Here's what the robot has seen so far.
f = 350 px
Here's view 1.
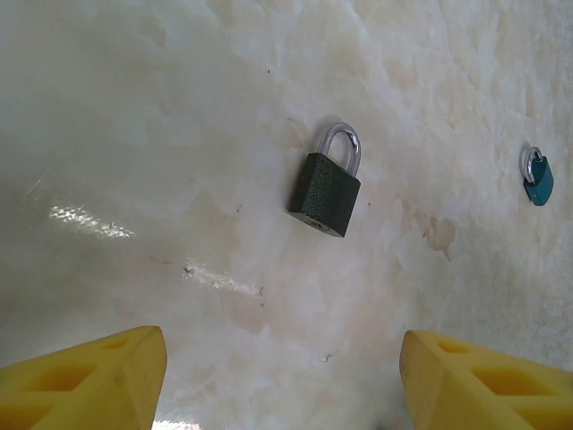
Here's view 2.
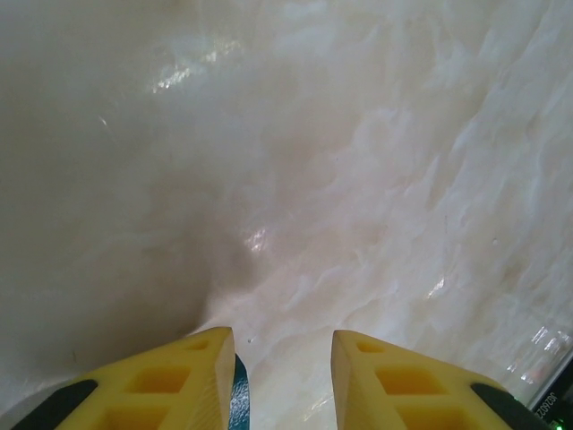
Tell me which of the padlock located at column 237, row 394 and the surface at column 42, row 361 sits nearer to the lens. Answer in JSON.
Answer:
{"value": "surface at column 42, row 361"}
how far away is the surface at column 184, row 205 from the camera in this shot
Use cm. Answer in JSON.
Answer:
{"value_cm": 8.8}
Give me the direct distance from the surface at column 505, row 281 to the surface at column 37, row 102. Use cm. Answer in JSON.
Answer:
{"value_cm": 22.8}
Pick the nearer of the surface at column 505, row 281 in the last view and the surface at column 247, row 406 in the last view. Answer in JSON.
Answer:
{"value": "surface at column 247, row 406 in the last view"}
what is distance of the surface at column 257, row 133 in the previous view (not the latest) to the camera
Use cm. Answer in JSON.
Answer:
{"value_cm": 14.3}
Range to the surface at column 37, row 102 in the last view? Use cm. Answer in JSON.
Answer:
{"value_cm": 6.6}
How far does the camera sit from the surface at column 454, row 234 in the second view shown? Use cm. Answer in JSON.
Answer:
{"value_cm": 15.6}
